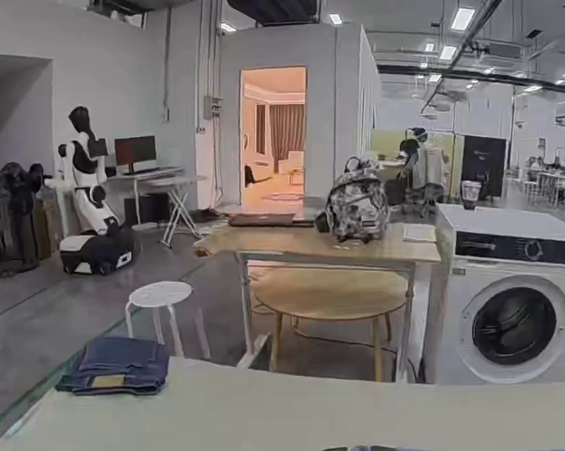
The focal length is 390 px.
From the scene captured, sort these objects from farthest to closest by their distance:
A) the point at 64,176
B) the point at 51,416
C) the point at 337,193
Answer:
the point at 64,176 → the point at 337,193 → the point at 51,416

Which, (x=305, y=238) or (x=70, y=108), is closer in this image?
(x=305, y=238)

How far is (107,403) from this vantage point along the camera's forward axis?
0.787m

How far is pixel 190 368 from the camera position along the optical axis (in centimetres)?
95.8

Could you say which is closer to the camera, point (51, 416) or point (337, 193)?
point (51, 416)

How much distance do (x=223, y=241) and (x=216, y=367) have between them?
71.1cm

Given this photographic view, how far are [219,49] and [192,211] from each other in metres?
2.802

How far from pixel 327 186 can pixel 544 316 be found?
522.1 cm

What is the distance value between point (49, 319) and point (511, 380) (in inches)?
119.55

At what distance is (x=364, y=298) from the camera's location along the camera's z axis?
170.1cm

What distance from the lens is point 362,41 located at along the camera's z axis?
6.049 meters

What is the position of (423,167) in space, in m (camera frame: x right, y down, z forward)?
(2.032, -0.889, 5.396)

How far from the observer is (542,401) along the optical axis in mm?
713

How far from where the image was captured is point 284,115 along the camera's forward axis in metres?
6.883

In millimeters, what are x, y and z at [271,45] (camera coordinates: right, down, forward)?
(-274, -3038, 6147)

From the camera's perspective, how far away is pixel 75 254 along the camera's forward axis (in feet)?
11.011

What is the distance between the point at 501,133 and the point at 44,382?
8.286 meters

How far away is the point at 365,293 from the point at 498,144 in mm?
6849

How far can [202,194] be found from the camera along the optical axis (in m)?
6.225

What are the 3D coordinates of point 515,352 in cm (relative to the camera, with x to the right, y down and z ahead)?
(92.9, 49.8, 129.8)

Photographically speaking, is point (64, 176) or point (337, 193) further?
point (64, 176)

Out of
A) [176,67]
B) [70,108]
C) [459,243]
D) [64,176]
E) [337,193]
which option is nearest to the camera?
[459,243]

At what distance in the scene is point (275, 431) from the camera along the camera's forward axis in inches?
28.35
